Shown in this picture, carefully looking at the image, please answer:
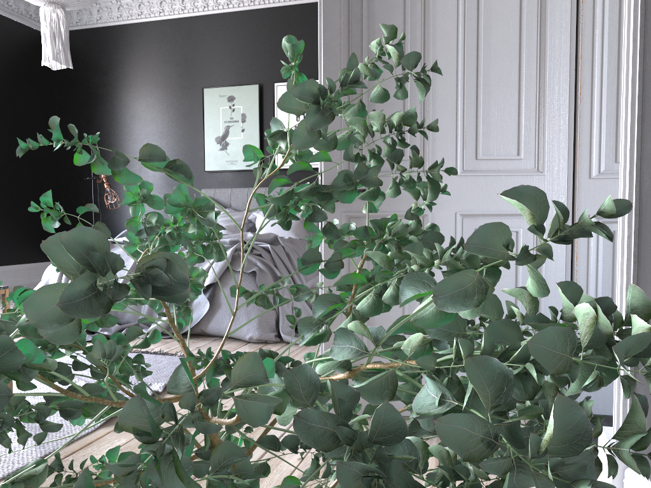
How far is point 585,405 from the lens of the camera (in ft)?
2.08

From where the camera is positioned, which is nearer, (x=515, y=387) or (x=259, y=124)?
(x=515, y=387)

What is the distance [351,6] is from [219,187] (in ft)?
16.8

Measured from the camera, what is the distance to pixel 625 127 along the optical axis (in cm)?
130

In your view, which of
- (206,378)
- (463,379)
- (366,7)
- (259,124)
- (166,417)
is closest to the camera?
(166,417)

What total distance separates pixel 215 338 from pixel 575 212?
2713 mm

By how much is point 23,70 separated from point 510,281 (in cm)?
730

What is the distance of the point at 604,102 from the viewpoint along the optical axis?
7.93ft

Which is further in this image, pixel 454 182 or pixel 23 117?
pixel 23 117

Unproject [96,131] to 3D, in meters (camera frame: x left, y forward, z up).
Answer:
(3.15, 7.76, 1.70)

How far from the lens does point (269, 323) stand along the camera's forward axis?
4.08 metres

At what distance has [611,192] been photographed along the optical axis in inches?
94.6

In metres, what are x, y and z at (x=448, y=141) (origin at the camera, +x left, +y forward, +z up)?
(-0.53, 2.41, 0.49)

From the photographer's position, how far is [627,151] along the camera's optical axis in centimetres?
129

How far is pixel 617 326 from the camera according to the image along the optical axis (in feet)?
1.31

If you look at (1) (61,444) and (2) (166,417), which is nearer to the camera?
(2) (166,417)

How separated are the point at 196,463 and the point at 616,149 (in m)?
2.36

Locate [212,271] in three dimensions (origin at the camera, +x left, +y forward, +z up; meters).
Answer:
(0.86, 4.27, -0.12)

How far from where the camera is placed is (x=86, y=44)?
7732 mm

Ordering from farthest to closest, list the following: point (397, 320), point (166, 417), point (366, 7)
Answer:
point (366, 7)
point (397, 320)
point (166, 417)

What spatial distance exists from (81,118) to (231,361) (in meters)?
5.75

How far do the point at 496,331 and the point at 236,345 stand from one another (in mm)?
3693

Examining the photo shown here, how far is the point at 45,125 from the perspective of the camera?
7.76 metres
